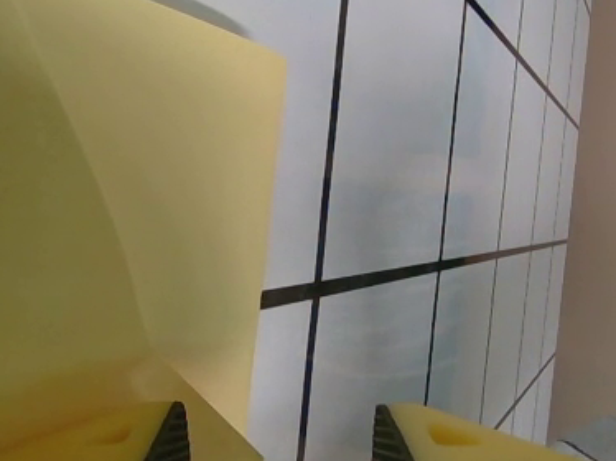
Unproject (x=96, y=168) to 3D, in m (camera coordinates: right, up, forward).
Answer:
(-0.028, 0.008, 0.086)

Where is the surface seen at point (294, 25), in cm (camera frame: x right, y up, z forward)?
(-0.3, 4.2, 13.2)

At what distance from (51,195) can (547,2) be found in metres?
0.38

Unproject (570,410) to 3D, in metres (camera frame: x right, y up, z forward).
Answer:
(0.255, -0.175, 0.657)

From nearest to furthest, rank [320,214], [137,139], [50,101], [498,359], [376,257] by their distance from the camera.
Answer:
1. [50,101]
2. [137,139]
3. [320,214]
4. [376,257]
5. [498,359]

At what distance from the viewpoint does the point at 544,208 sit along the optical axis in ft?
1.48

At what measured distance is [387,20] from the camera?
6.88 inches

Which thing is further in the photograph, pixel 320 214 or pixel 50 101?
pixel 320 214

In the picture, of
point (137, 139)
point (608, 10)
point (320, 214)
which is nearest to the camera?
point (137, 139)

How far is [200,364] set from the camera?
4.39 inches

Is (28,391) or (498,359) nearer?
(28,391)

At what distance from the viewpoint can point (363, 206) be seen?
17.4 cm

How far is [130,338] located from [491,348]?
286mm

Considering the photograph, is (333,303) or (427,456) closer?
(427,456)

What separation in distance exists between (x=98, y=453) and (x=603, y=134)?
2.146ft

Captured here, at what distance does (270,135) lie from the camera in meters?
0.13

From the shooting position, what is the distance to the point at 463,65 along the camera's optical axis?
244 mm

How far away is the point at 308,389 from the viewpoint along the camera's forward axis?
158 millimetres

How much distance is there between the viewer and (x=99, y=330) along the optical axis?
0.274ft

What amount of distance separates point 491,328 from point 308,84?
0.23 meters

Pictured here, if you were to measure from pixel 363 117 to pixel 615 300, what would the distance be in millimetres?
554

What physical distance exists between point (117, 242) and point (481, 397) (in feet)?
0.94

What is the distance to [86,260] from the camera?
0.08 metres
